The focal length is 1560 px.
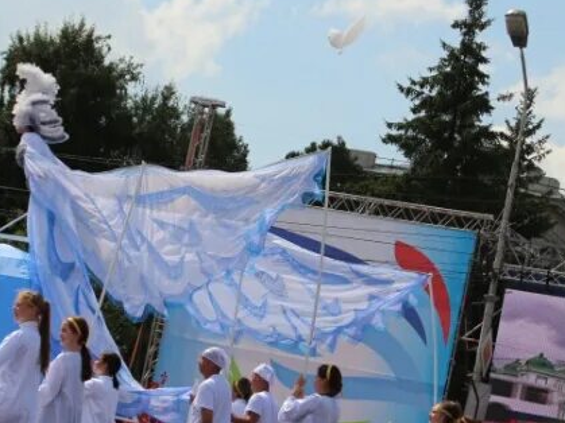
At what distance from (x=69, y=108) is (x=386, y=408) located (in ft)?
111

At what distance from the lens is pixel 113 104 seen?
6063 cm

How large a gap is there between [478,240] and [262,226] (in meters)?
13.5

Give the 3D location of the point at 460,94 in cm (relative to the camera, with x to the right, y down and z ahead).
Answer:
(640, -419, 5617)

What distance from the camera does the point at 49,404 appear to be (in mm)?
13031

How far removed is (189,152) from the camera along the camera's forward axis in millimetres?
28910

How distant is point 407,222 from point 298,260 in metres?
9.09

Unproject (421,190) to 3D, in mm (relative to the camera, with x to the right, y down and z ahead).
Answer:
(4949, -743, 55575)

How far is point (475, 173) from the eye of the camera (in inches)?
2184

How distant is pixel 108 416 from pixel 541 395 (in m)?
13.6

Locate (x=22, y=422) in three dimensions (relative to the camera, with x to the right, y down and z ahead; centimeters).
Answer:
(-206, 167, 1226)

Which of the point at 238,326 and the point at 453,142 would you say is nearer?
the point at 238,326

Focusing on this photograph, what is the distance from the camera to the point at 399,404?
27.2 metres

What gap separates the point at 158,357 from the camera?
28074 millimetres

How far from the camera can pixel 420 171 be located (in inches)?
2206

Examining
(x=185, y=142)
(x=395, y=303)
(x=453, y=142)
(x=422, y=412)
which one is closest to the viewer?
(x=395, y=303)

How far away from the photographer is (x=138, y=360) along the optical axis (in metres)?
35.5

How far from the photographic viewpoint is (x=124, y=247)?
52.7ft

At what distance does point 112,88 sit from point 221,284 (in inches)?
1668

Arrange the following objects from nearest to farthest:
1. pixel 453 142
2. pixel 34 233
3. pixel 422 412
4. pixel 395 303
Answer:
pixel 34 233 < pixel 395 303 < pixel 422 412 < pixel 453 142

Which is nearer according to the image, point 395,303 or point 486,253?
point 395,303

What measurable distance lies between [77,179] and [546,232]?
42.1 meters

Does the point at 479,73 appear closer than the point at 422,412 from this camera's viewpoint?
No
